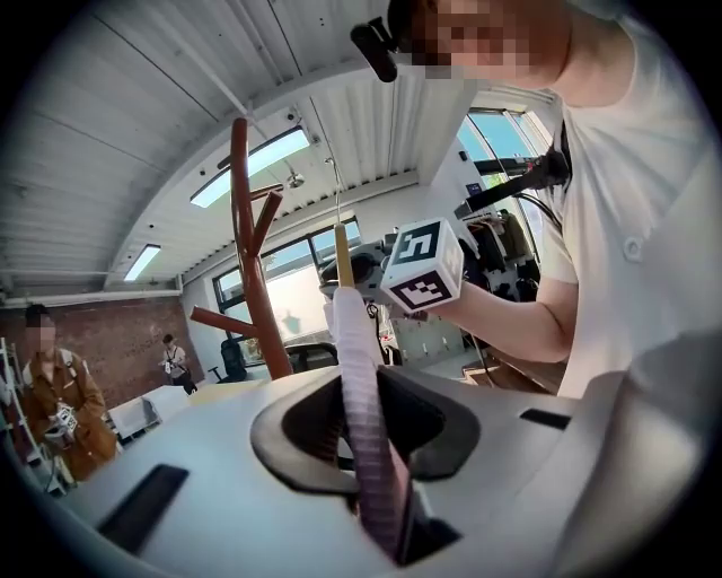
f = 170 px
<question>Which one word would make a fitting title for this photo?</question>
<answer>Workshop</answer>
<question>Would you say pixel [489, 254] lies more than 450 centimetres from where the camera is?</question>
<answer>Nope</answer>
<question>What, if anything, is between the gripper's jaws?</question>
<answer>A long, pale ridged strip with a tan stick-like end is between the jaws.</answer>
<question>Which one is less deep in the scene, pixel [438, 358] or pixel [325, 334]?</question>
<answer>Pixel [438, 358]</answer>
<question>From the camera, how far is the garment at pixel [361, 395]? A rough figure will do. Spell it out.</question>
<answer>Eight centimetres</answer>
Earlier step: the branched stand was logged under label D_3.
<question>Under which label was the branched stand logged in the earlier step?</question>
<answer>The branched stand was logged under label D_3.</answer>
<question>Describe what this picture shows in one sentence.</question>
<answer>A fisheye view from a gripper shows a person in a white shirt beside a cube with black-and-white markers, a brown branched stand, and other people in the background of a bright room.</answer>
